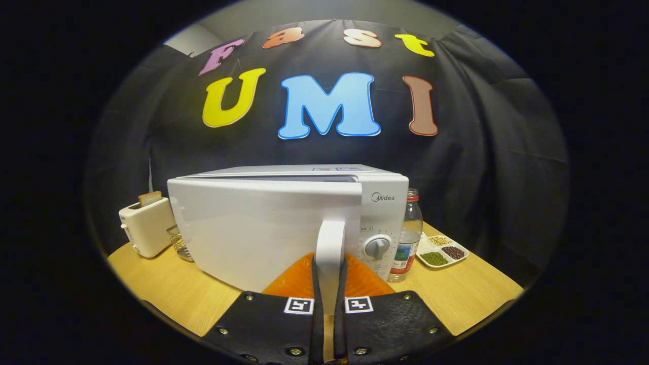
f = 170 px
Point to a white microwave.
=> (x=284, y=223)
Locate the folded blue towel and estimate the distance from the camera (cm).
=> no folded blue towel visible
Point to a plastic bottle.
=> (x=408, y=238)
